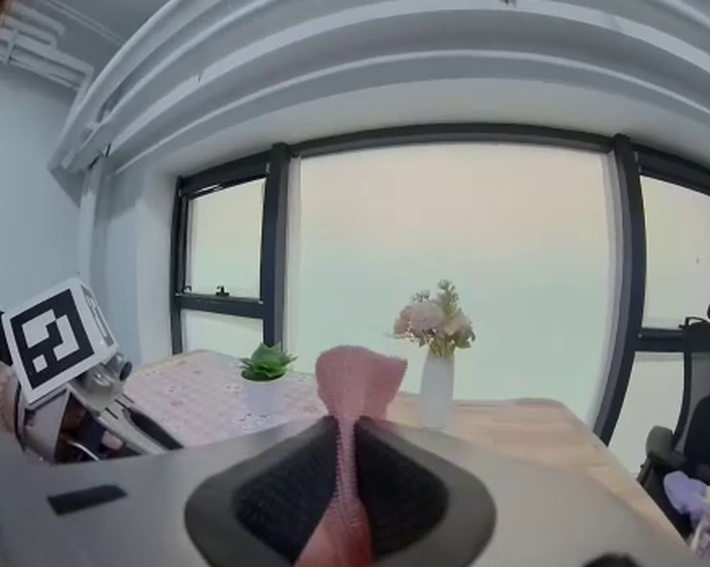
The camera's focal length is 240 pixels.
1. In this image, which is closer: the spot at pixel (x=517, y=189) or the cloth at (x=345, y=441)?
The cloth at (x=345, y=441).
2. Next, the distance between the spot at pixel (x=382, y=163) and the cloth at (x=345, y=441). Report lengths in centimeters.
124.7 cm.
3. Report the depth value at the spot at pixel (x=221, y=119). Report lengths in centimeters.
105.2 cm.
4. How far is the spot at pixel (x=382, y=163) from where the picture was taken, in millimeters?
1144 mm.
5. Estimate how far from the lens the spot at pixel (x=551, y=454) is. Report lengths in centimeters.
35.7 cm.
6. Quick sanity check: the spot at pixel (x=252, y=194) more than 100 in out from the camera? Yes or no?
No.
